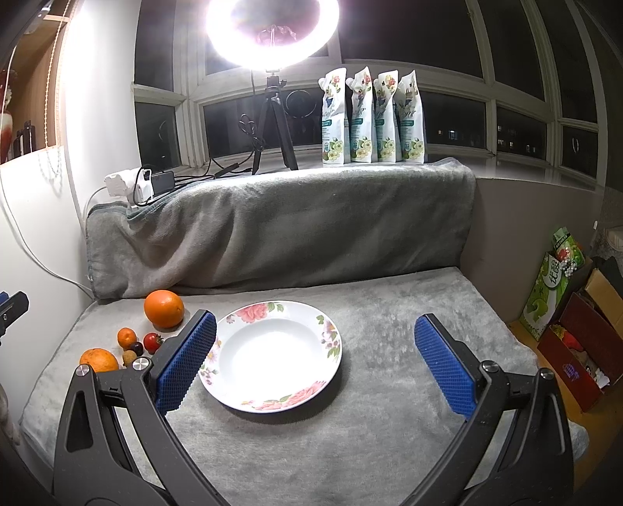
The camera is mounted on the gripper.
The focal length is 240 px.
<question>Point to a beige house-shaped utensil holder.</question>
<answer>no beige house-shaped utensil holder visible</answer>
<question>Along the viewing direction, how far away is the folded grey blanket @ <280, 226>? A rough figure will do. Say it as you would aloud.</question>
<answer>three hundred seventy-nine millimetres</answer>
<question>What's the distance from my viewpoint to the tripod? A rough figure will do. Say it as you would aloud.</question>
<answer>four hundred seventeen millimetres</answer>
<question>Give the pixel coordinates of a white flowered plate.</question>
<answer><273, 354></answer>
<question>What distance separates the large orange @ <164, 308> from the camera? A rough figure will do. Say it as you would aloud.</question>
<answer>three hundred nineteen millimetres</answer>
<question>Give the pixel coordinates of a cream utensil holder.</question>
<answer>cream utensil holder not visible</answer>
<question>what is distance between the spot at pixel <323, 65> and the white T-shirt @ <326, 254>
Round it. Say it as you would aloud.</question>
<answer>white T-shirt not found</answer>
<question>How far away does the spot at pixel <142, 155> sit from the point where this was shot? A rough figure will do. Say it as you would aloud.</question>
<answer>seven hundred twenty-five millimetres</answer>
